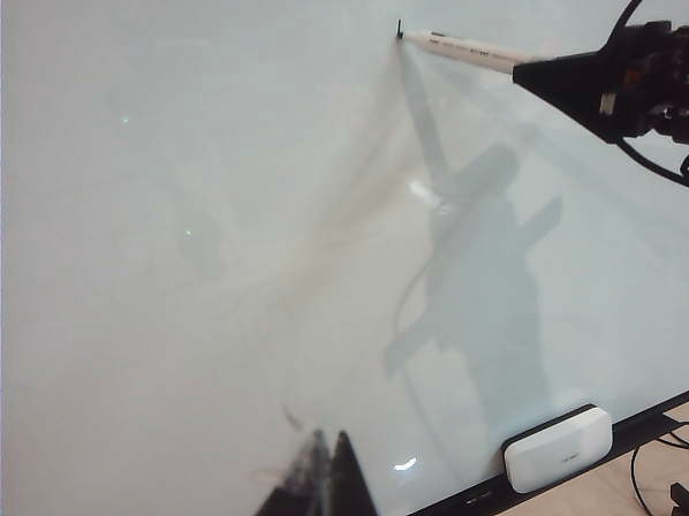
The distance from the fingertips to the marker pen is 33.6 centimetres.
